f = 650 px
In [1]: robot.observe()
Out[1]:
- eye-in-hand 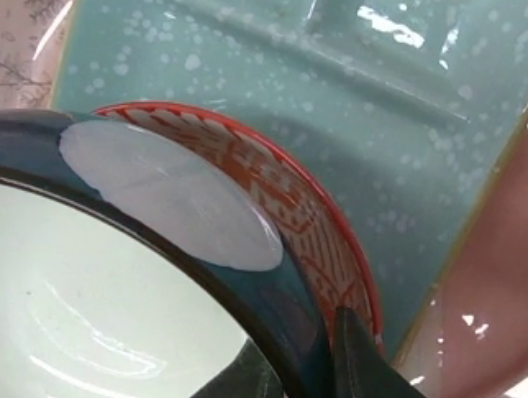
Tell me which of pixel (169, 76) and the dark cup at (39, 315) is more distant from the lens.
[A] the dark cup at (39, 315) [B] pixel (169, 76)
B
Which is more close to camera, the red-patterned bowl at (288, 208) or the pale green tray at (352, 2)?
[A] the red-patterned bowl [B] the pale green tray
A
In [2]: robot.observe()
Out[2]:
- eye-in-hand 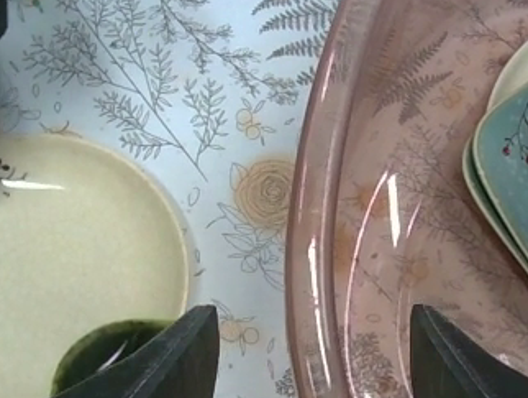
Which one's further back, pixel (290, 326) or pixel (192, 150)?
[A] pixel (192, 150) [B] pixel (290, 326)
A
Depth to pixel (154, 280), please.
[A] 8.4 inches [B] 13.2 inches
B
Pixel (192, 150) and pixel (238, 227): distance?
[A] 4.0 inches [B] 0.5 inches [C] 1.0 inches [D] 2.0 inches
D
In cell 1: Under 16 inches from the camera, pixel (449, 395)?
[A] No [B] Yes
B
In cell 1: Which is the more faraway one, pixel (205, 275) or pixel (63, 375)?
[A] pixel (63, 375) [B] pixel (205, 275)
A
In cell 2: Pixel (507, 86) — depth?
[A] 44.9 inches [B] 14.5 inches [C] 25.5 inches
B
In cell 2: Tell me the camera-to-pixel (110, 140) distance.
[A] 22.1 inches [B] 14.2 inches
B
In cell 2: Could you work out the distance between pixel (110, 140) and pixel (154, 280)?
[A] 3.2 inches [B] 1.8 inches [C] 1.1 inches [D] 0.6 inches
A
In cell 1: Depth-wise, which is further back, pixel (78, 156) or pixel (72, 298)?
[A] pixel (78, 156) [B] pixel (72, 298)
B
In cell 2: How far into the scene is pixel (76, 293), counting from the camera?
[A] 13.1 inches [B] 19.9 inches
A
